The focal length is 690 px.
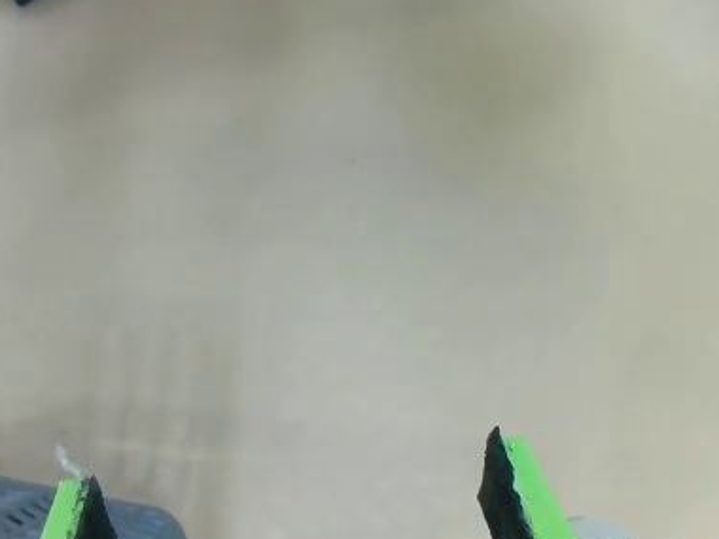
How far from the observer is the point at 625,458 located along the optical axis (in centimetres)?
29.8

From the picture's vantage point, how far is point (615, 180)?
306 mm

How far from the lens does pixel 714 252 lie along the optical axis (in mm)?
306

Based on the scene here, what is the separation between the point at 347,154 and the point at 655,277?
154 mm

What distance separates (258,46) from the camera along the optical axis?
306 mm

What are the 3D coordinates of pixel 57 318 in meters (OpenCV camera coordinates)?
(-0.139, 0.022, 0.295)

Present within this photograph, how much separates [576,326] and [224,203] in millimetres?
167

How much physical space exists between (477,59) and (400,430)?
0.173m

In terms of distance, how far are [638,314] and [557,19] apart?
14.5cm

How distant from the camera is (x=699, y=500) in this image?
297mm

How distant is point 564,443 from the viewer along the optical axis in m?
0.298

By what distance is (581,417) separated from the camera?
0.299m

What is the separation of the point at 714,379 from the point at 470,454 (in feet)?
0.417

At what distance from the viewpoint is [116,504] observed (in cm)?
28.7

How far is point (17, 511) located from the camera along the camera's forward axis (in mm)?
240

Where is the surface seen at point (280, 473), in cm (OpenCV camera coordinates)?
(-3.4, 9.0, 29.4)

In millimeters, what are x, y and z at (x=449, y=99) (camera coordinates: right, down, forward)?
(42, -78, 307)

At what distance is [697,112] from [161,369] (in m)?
0.286
